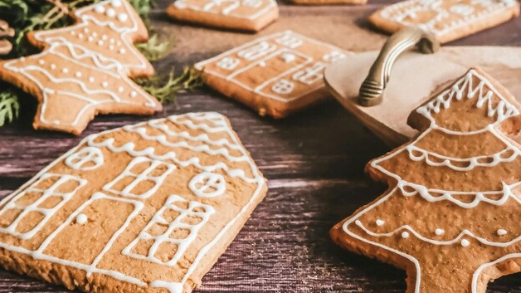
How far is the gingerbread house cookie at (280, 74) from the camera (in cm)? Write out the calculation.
Opposite edges: (195, 67), (347, 53)
True size: about 8.5 cm
Size in the image = sqrt((347 - 195)^2 + (67 - 53)^2) = 153 px
Focal length: about 600 px
Distance from the camera = focal length * true size / size in the image = 600 * 8.5 / 153 = 33.3 cm
